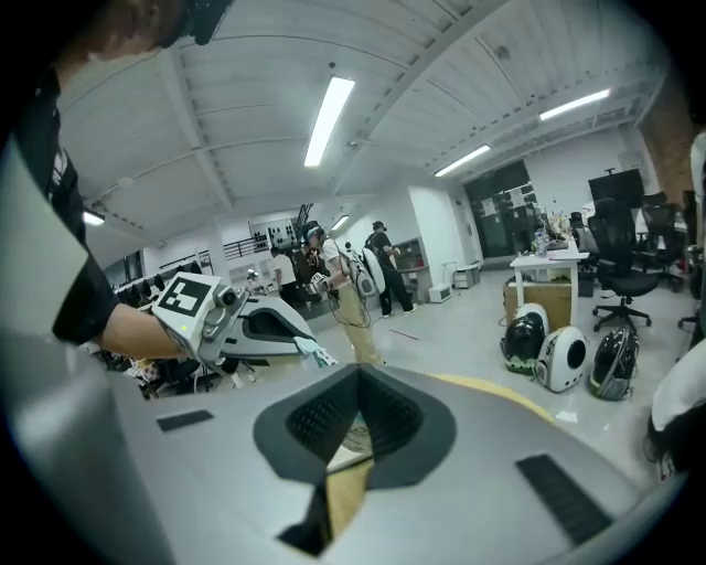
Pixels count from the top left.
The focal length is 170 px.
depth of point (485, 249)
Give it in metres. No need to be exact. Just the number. 4.3
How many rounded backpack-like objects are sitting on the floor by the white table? There are three.
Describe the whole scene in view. A wide, round-edged view shows a bright indoor workspace with a white ceiling, strip lights and a pale floor. A grey gripper fills the foreground, and an arm with a second device marked with a black-and-white square pattern reaches in from the left. Farther back, people are standing, and on the right there are office chairs, a white table and rounded backpack-like objects on the floor.
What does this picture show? It shows a workshop-like office seen from a gripper's camera, with people standing in the background and desks and chairs to the right.
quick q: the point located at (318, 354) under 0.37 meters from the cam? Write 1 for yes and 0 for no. 1
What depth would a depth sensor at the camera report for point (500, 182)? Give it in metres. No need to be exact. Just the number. 3.3
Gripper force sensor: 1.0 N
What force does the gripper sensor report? 1.0 N
